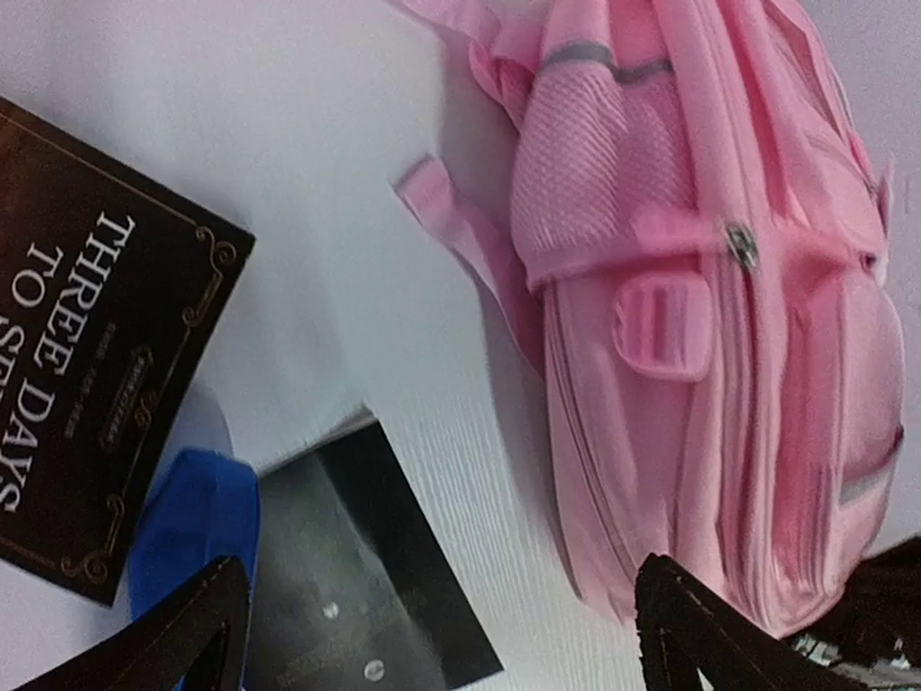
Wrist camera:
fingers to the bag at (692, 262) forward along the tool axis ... 0.084 meters
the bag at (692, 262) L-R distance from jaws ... right: 0.082 meters
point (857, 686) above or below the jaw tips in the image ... below
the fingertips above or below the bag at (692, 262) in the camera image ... below
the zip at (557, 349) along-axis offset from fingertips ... 0.108 meters
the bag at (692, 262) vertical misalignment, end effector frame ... up: 0.045 meters
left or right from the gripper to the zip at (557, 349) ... right
